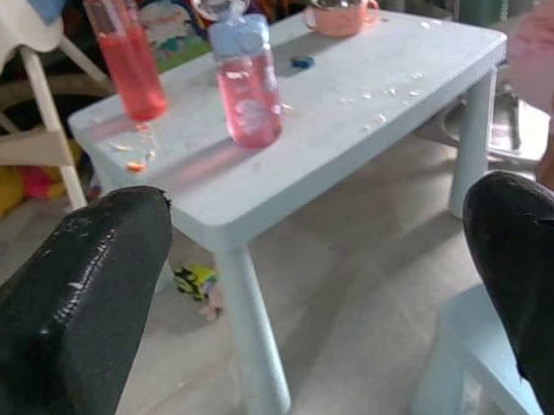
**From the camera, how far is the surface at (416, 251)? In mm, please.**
About 1116 mm.

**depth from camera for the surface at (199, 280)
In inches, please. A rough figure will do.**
About 43 in.

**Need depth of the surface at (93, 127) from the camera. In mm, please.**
About 858 mm.

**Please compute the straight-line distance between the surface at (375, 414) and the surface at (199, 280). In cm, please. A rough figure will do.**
About 46 cm.

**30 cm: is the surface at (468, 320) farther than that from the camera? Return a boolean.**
True

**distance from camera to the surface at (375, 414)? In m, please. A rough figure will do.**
About 0.85 m.

